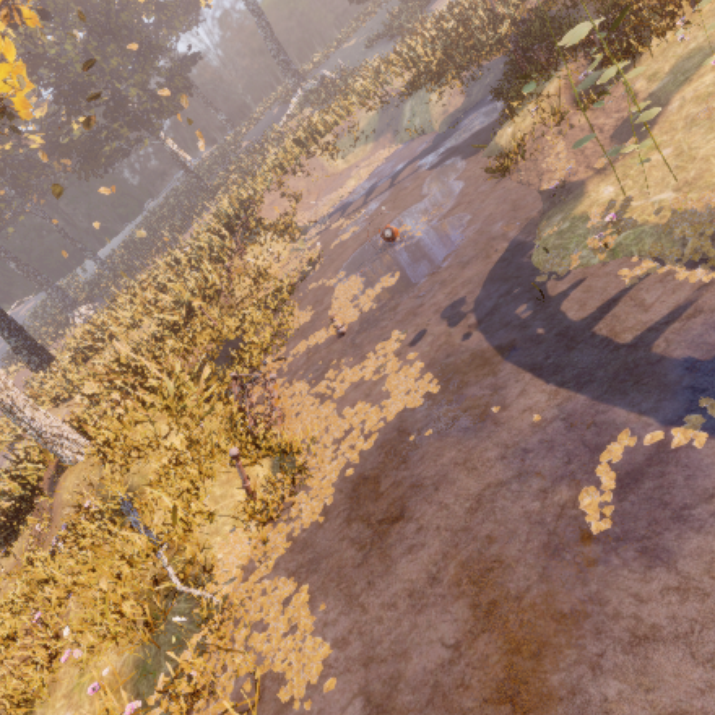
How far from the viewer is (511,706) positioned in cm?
390

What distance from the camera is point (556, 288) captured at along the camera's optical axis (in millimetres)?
7635

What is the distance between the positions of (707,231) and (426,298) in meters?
4.85

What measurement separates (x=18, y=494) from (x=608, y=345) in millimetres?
14313

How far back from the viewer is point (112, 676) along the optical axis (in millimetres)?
6680

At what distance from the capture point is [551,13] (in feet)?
54.7

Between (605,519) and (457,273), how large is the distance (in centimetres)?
633

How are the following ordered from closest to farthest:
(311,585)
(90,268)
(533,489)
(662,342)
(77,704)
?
(533,489), (662,342), (311,585), (77,704), (90,268)

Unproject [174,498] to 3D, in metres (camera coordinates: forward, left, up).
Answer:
(9.11, 3.23, -2.50)

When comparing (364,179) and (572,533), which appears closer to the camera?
(572,533)

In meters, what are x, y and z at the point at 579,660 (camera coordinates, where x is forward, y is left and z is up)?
(3.84, -1.68, -2.30)

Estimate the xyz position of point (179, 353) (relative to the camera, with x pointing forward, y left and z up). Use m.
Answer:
(15.27, 5.22, 0.09)

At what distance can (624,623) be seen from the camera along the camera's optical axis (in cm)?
384

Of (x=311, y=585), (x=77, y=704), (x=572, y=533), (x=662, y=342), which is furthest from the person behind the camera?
(x=77, y=704)

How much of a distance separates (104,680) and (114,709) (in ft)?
1.73

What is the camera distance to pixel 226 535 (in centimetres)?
787

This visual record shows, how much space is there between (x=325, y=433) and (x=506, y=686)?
5.23 meters

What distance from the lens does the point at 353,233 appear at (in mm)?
17283

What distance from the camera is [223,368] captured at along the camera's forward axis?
1449cm

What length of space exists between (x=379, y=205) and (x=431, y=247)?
6.46 m

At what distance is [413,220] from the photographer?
14.3 metres

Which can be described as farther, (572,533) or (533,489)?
(533,489)

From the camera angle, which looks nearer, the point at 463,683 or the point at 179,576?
the point at 463,683
